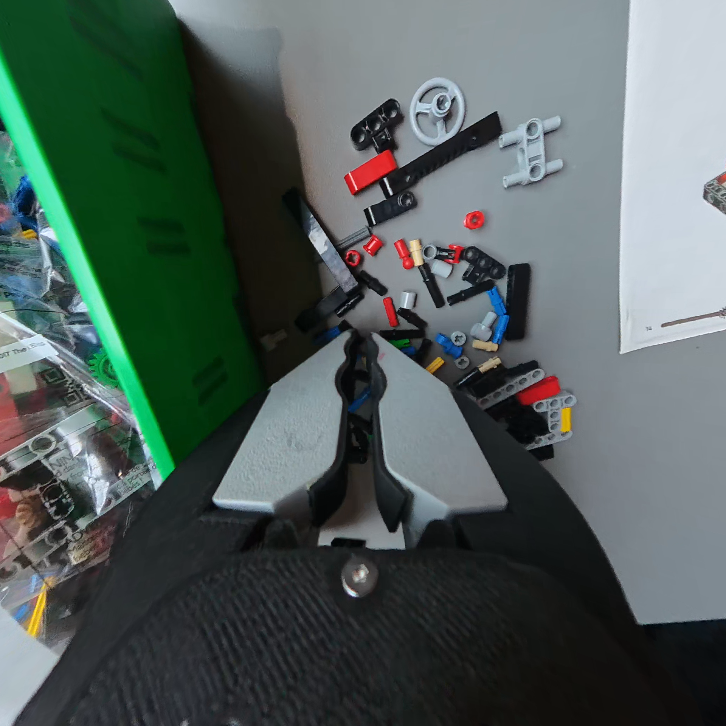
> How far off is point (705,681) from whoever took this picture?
29.7 cm
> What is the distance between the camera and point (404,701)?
3.8 cm
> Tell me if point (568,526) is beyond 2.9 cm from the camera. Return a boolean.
True
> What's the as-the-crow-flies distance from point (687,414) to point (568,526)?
19.8 cm
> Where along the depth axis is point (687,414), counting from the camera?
18.4 cm
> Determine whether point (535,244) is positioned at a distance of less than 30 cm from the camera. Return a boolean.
True
